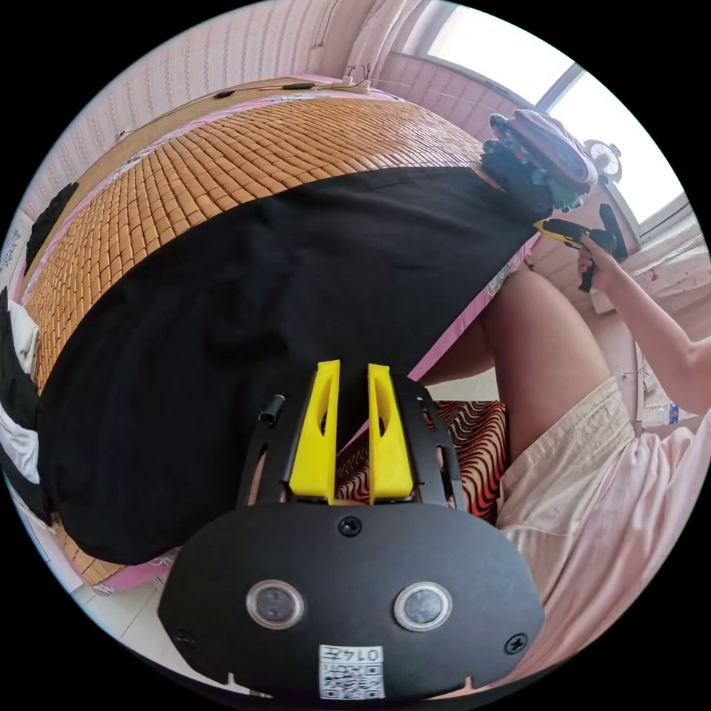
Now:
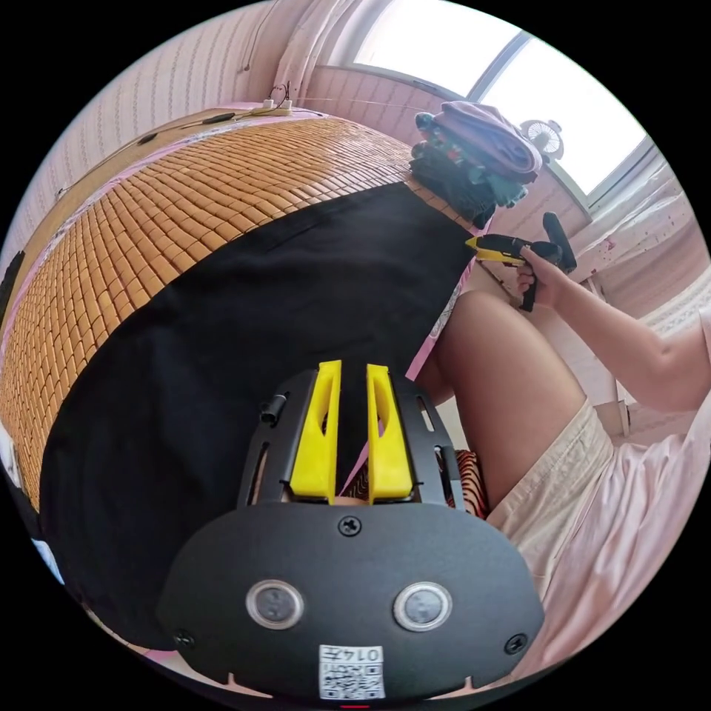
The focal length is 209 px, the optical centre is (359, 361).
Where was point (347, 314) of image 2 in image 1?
[422, 250]
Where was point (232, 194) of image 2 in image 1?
[330, 146]
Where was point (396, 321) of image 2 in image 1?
[459, 268]
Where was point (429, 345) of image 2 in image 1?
[481, 297]
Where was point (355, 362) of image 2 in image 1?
[425, 285]
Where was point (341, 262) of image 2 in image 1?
[420, 214]
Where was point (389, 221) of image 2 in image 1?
[459, 196]
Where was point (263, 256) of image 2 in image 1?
[358, 193]
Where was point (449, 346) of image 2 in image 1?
[496, 308]
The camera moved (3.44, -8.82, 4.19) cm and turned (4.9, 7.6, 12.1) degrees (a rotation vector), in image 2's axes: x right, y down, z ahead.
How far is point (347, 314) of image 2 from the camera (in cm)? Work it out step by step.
In image 1: (422, 250)
Lens distortion: too large to triangulate
Depth by eye ≈ 23.7 cm
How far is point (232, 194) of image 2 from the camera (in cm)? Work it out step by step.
In image 1: (330, 146)
Lens distortion: too large to triangulate
Depth by eye ≈ 26.4 cm
